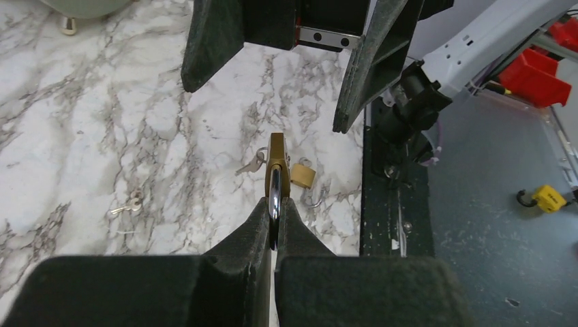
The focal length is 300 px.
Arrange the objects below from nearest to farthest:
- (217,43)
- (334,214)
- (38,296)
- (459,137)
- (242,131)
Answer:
(38,296) < (217,43) < (334,214) < (242,131) < (459,137)

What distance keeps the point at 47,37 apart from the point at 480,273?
78.1 centimetres

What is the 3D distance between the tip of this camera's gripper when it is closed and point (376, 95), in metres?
0.089

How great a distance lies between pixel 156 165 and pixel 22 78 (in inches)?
9.07

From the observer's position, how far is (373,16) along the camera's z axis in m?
0.144

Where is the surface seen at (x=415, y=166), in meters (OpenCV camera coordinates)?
(0.230, -0.001, 0.548)

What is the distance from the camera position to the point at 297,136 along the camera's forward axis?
0.505m

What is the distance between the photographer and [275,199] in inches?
5.24

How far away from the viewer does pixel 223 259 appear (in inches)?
2.91

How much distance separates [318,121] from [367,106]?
13.5cm

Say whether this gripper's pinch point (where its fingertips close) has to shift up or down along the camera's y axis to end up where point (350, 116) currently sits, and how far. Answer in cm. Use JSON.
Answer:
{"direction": "up", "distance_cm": 4.4}

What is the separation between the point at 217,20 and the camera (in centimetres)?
17.2

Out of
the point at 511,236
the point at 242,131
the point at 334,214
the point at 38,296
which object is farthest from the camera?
the point at 511,236

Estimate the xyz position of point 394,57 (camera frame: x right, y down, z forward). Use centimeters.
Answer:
(6.4, -6.8, 18.4)

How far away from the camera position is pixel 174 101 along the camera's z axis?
0.468 meters

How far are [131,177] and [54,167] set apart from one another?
0.287 feet

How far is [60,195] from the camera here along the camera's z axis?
13.70 inches

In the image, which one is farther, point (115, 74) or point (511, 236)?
point (511, 236)

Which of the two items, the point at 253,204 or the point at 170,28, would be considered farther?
the point at 170,28

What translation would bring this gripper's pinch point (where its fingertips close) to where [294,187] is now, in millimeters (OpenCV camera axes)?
(11, 13, 300)

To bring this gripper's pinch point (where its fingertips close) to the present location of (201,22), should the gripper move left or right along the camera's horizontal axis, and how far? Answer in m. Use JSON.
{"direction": "left", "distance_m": 0.043}

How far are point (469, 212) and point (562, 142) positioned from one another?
46.7 cm

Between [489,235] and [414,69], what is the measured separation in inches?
12.54

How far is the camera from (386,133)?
0.539 m

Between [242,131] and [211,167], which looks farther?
[242,131]

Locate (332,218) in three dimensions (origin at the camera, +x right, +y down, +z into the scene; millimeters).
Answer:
(60, 77, 442)

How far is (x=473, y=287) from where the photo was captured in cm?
44.7
